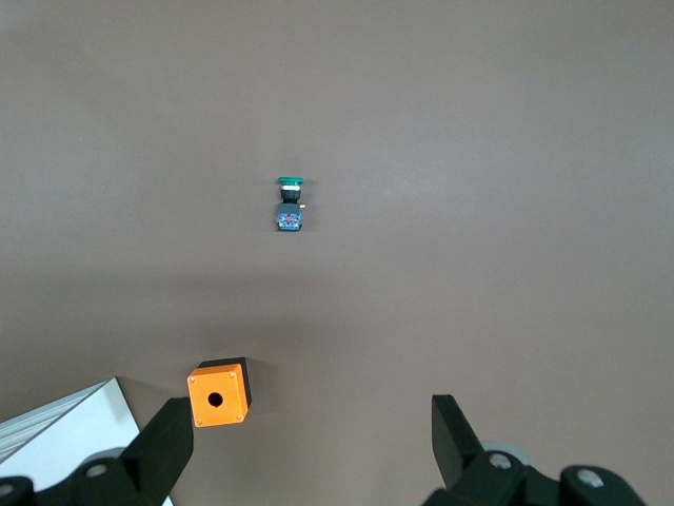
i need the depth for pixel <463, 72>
roughly 60.2 centimetres
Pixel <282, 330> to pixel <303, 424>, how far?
roughly 15.9 centimetres
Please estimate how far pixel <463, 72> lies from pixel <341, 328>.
roughly 42.9 centimetres
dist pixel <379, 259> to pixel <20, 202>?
roughly 56.2 centimetres
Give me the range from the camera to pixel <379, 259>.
roughly 63.1 centimetres
